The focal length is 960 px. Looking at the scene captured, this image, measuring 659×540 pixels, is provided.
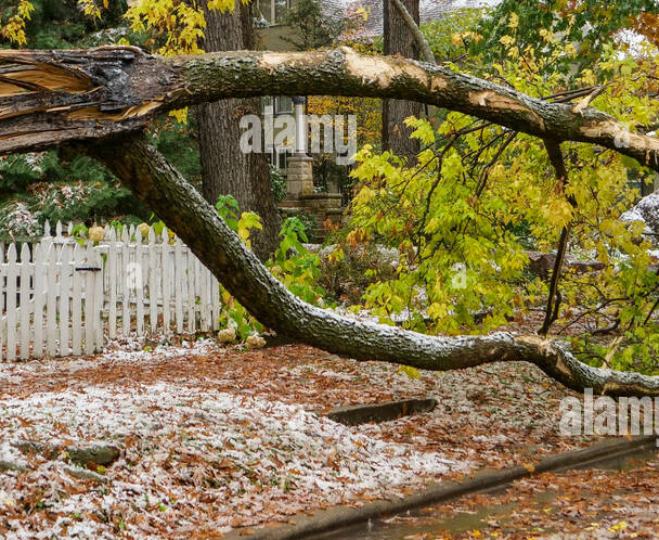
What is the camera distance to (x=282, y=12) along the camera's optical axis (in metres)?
30.1

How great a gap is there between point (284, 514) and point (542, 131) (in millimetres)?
3135

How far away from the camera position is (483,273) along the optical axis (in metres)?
8.17

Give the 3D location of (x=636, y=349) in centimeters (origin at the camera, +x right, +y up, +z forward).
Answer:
(284, -72, 909)

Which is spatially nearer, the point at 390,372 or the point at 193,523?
the point at 193,523

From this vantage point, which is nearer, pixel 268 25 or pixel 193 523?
pixel 193 523

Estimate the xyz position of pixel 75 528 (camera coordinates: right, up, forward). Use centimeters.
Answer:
(-133, -134, 510)

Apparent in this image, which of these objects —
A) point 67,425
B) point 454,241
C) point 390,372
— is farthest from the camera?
point 390,372

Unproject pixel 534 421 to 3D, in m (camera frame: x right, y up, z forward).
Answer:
(1.77, -1.29, 8.52)

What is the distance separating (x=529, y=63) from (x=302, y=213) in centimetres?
1352

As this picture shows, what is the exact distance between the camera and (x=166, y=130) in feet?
48.8

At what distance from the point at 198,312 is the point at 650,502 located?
258 inches

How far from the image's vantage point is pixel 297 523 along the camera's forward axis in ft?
18.6

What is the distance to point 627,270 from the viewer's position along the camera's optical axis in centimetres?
937

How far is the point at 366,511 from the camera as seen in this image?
6.03 m

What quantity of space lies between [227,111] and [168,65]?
6774 millimetres

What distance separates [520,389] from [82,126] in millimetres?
5983

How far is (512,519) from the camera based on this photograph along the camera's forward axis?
601 cm

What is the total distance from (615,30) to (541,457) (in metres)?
8.47

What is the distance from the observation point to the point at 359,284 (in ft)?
39.8

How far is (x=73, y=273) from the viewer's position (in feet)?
34.1

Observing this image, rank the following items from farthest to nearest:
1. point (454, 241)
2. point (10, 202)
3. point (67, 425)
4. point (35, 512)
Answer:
point (10, 202) > point (454, 241) > point (67, 425) > point (35, 512)

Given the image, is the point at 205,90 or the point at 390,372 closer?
the point at 205,90
